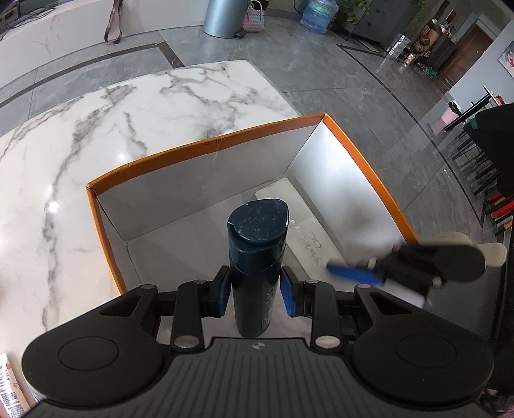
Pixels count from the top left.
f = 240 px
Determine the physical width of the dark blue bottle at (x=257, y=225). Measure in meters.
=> About 0.025 m
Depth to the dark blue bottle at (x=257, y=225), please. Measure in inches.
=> About 4.1 in
